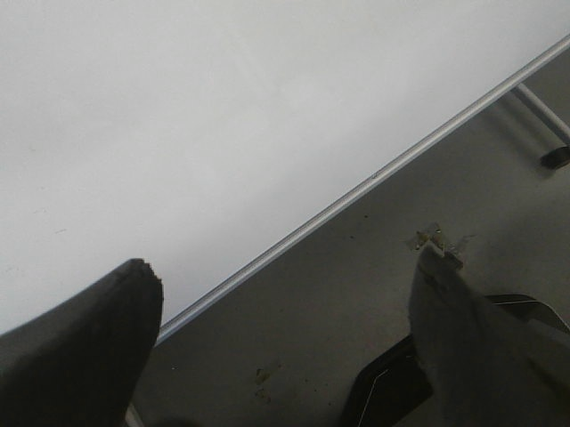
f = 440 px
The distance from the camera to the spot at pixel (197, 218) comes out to 39.3 cm.
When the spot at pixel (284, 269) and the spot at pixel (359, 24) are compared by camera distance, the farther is the spot at pixel (284, 269).
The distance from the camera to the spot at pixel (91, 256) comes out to 36.2 cm.
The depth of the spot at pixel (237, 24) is 32.0 cm.
